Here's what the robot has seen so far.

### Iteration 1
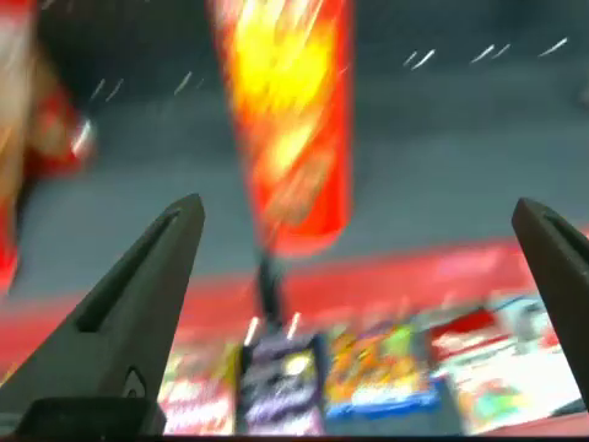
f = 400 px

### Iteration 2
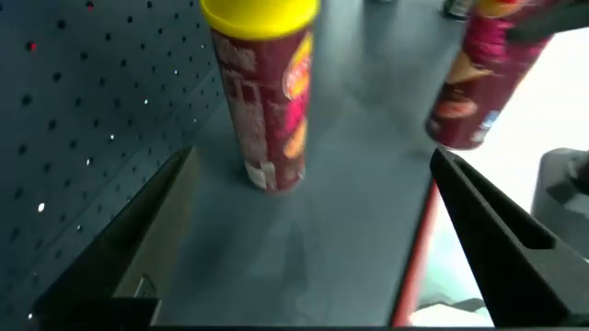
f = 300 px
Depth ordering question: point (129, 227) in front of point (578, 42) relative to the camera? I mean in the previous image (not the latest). Yes.
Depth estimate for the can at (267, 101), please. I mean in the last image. I'd estimate 21.3 cm.
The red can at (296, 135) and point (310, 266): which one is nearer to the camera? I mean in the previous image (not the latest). Should be the red can at (296, 135).
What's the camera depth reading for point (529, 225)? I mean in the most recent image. I'd estimate 8.6 cm.
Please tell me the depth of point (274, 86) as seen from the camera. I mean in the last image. Approximately 20.2 cm.
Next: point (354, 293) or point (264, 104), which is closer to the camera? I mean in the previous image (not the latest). Point (264, 104) sits closer.
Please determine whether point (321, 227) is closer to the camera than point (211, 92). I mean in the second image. Yes.
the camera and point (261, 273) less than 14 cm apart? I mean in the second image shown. No.
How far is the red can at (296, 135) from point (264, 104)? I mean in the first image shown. I'd say 2.2 cm.
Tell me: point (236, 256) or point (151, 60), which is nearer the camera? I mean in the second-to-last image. Closer: point (236, 256)
